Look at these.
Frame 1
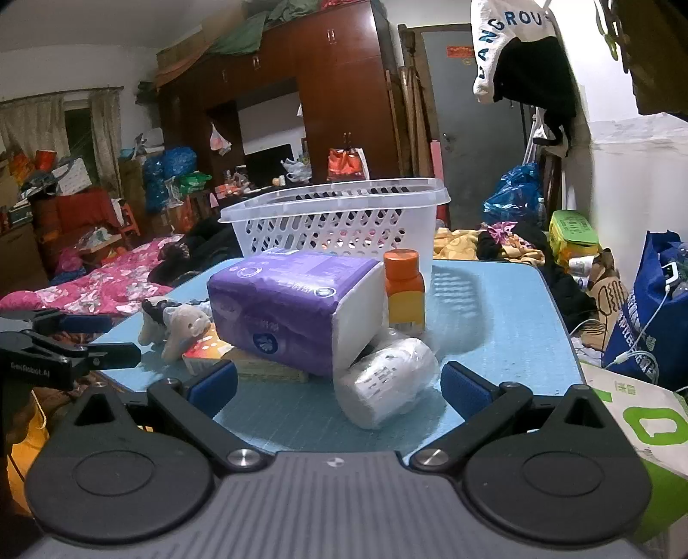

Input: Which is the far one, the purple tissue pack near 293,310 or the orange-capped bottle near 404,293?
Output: The orange-capped bottle.
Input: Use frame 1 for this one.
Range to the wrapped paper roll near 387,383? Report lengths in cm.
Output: Roughly 19.8 centimetres.
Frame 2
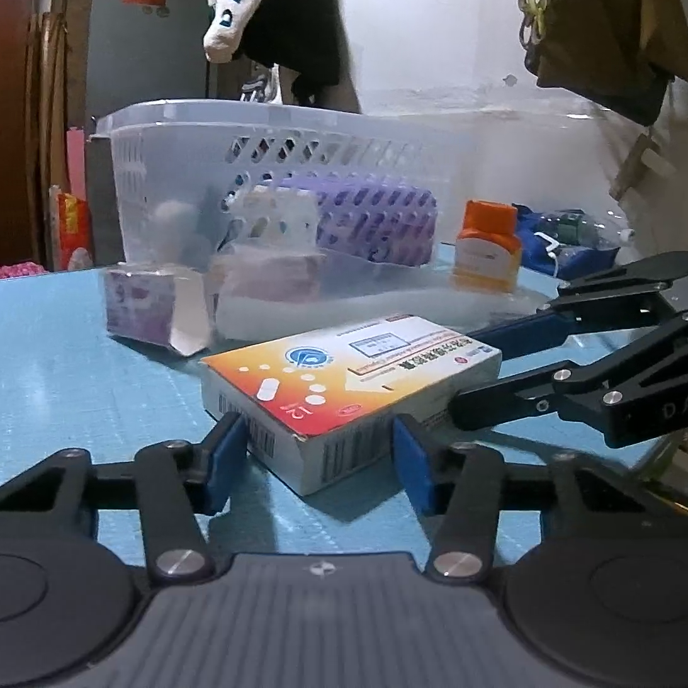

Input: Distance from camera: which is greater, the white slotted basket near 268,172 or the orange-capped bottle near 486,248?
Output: The orange-capped bottle.
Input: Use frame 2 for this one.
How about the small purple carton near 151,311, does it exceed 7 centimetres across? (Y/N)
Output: N.
